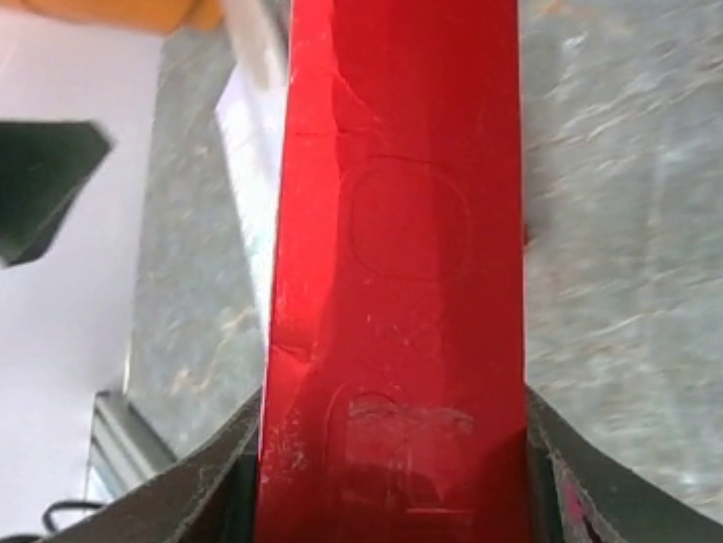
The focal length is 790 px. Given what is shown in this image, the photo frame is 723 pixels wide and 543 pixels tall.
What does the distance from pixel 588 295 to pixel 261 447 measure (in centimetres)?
17.8

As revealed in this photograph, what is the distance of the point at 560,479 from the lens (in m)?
0.095

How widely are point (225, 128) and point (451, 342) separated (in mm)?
363

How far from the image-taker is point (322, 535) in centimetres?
10.1

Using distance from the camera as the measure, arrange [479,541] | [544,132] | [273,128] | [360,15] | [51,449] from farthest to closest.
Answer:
[51,449]
[273,128]
[544,132]
[360,15]
[479,541]

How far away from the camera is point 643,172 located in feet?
0.797

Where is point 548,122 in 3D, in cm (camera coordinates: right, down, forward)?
(6.7, -5.4, 28.1)

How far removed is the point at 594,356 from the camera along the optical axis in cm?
25.5

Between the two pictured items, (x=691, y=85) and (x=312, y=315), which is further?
(x=691, y=85)

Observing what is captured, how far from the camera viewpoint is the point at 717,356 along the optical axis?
0.709 feet

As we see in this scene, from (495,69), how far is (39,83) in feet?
2.199

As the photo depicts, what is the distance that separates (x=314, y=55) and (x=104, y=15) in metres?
0.466

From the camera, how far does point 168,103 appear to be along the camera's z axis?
0.661 m

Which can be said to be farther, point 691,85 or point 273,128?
point 273,128

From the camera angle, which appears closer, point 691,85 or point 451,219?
point 451,219

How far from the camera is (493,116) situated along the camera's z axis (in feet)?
0.402

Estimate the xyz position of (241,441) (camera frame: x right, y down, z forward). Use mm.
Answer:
(-16, 23, 109)

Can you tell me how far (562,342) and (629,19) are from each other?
0.357 feet

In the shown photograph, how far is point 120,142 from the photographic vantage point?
0.744 metres

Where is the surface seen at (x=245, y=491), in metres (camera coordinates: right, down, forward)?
(-0.014, 0.026, 0.093)

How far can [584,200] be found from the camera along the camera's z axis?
0.263 m

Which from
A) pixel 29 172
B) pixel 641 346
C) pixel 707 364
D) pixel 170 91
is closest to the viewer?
pixel 707 364

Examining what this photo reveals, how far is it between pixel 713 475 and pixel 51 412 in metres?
0.687
